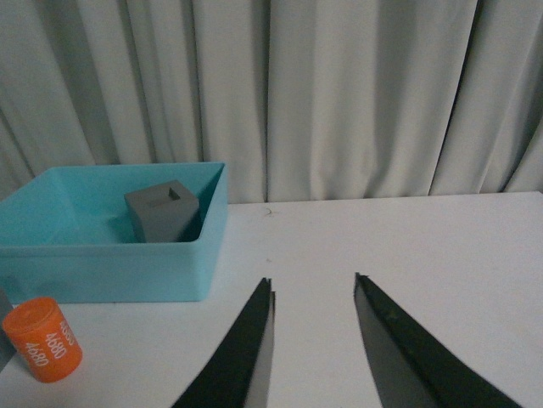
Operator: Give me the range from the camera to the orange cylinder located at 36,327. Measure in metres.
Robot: Roughly 0.318 m from the viewpoint.
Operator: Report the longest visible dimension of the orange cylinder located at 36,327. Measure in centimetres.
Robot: around 8.9 cm
